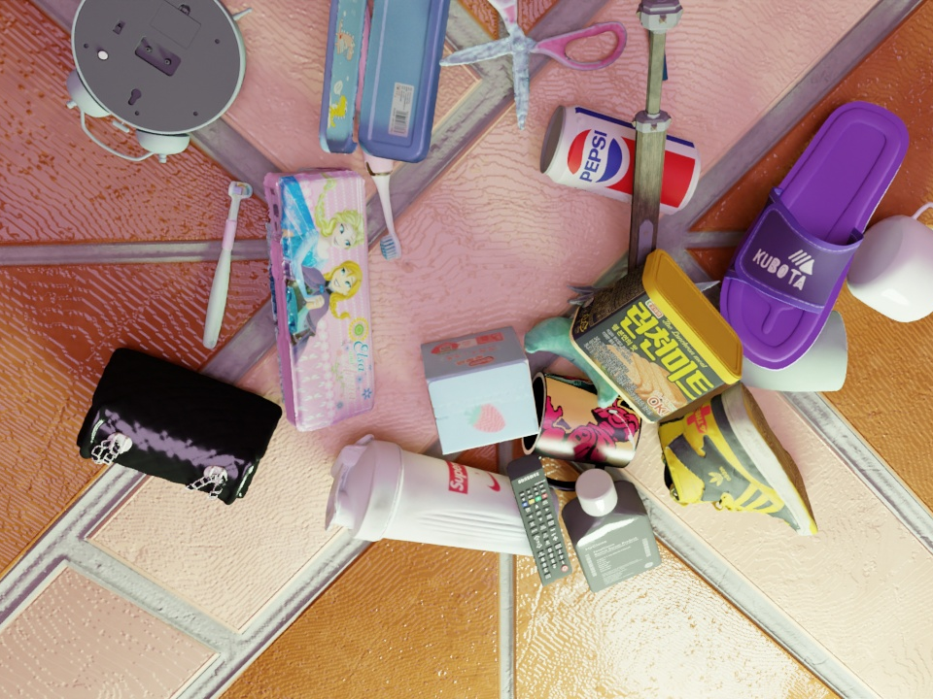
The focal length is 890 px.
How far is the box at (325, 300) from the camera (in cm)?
80.3
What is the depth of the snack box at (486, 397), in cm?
83.5
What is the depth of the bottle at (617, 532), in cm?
90.3
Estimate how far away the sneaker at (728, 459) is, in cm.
93.7
